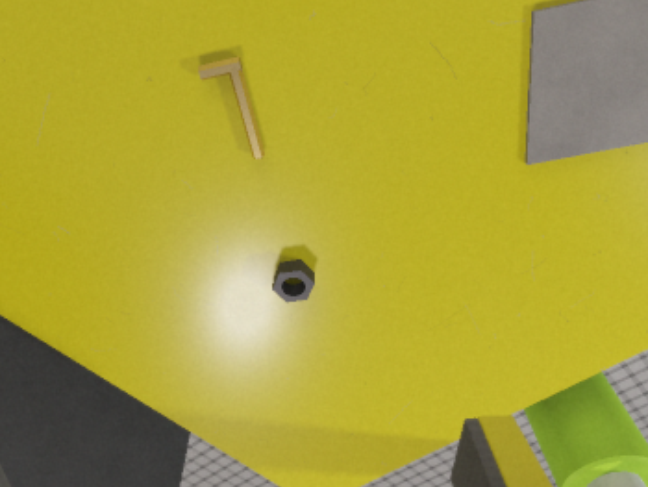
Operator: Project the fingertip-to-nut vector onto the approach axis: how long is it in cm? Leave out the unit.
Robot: 23.8
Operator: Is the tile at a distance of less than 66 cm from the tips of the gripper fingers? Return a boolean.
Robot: true
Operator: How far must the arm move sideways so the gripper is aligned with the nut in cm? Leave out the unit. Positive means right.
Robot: 2.2
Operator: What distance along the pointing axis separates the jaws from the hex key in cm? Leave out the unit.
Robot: 23.2
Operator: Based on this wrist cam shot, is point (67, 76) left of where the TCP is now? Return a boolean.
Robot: true
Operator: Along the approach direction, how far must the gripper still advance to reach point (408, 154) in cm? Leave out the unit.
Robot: 23.7
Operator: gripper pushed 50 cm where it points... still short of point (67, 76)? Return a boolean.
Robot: false
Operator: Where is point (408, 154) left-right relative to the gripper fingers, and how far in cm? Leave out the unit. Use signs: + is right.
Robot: 8.9
